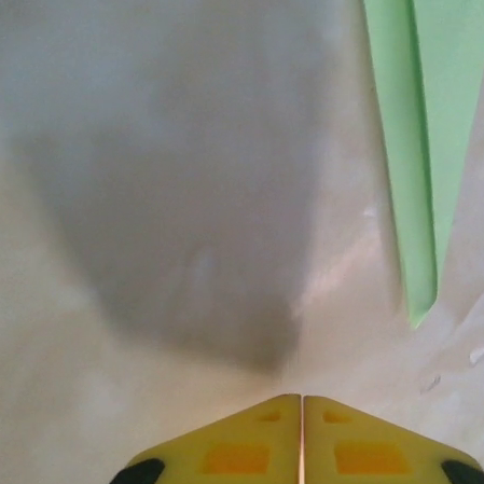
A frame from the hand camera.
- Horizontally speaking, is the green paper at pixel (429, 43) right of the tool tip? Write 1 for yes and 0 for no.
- 1
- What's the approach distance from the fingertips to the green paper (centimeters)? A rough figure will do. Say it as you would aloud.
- four centimetres
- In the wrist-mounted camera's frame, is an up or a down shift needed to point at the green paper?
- up
